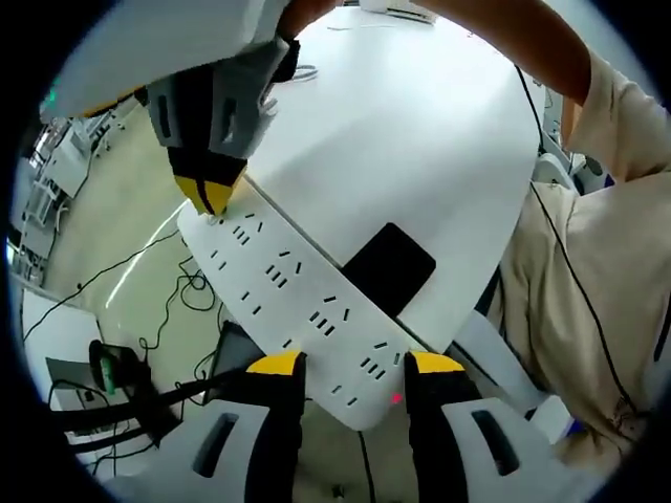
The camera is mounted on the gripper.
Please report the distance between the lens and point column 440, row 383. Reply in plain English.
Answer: Point column 440, row 383 appears at a camera distance of 7.3 cm.
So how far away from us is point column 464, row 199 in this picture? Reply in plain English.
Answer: Point column 464, row 199 is at a depth of 18.5 cm.
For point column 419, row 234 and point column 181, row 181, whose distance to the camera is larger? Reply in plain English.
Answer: Of point column 419, row 234 and point column 181, row 181, the more remote from the camera is point column 419, row 234.
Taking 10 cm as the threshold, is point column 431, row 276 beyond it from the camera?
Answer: yes
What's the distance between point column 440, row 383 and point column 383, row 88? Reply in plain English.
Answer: The segment joining point column 440, row 383 and point column 383, row 88 has a length of 32.6 cm.
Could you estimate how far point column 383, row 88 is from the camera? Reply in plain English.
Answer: The estimated depth of point column 383, row 88 from the camera is 24.0 cm.
